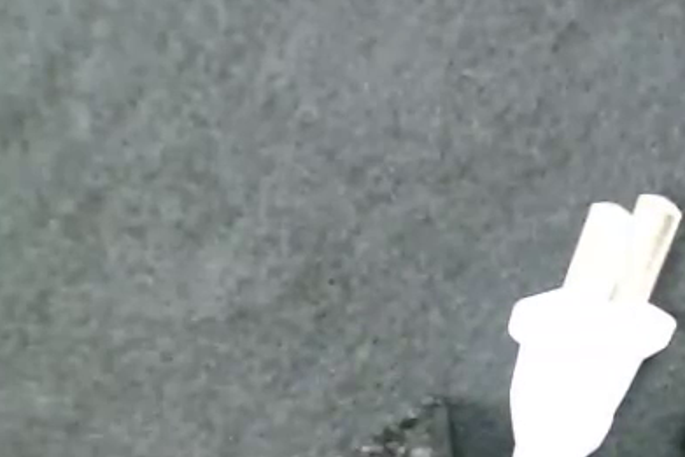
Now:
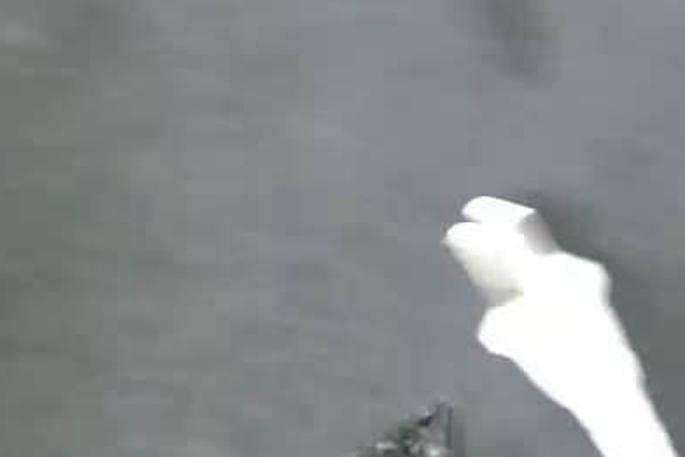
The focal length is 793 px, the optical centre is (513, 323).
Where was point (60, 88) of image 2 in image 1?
[549, 34]
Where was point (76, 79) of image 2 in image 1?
[574, 29]
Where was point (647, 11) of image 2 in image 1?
out of view
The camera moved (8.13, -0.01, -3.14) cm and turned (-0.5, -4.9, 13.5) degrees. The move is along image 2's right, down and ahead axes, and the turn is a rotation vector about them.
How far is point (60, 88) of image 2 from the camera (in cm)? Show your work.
Same point in image 1: (549, 34)
Lens distortion: small
Corrected for the turn = (549, 34) rotated by (0.5, 4.9, -13.5) degrees = (547, 17)
Disparity in x = 547 - 60 = 487 px
Pixels from centre = 547 - 513 = 34 px
Depth = (focal length * move right - pixels from centre * move ahead) / disparity = (793 * 8.13 - 34 * (-3.14)) / 487 = (6447.09 - (-106.76)) / 487 = 6553.85 / 487 = 13.5 cm
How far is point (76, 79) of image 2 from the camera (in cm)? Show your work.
Same point in image 1: (574, 29)
Lens distortion: small
Corrected for the turn = (574, 29) rotated by (0.5, 4.9, -13.5) degrees = (570, 5)
Disparity in x = 570 - 76 = 494 px
Pixels from centre = 570 - 513 = 57 px
Depth = (focal length * move right - pixels from centre * move ahead) / disparity = (793 * 8.13 - 57 * (-3.14)) / 494 = (6447.09 - (-178.98)) / 494 = 6626.07 / 494 = 13.4 cm
